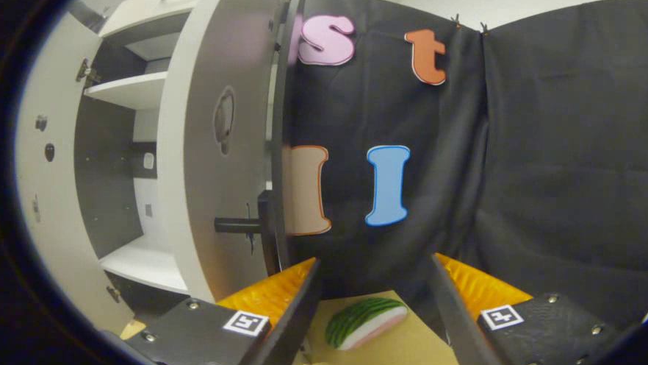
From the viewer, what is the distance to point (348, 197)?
767 millimetres

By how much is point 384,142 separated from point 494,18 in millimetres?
1004

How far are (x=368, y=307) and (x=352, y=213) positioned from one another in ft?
1.163

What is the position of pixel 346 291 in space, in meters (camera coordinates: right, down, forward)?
(0.068, 0.484, 0.835)

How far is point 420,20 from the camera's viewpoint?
2.245 feet

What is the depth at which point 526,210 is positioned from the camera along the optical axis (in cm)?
63.3

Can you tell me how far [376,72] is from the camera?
697mm

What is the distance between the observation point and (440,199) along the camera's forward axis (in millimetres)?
808

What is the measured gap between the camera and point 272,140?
1.051ft

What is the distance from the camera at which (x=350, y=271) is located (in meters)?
0.818

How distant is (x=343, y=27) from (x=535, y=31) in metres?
0.795

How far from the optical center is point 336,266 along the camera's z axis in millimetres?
805

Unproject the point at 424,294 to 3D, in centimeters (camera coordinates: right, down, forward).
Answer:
(42.5, 59.9, 89.8)

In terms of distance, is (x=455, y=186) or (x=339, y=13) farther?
(x=455, y=186)

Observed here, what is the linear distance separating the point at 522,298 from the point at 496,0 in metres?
1.487

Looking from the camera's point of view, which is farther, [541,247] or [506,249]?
[506,249]

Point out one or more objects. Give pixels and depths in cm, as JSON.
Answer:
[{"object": "watermelon slice", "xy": [364, 324], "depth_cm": 54.2}]
